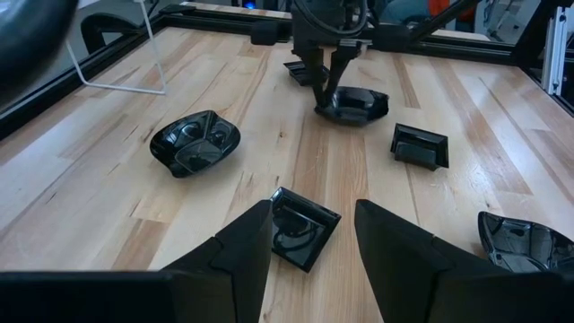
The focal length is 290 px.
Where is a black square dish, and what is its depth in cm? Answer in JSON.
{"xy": [306, 222], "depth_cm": 25.1}
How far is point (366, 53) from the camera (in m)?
0.563
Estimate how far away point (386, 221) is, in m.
0.085
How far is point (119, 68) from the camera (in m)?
0.458
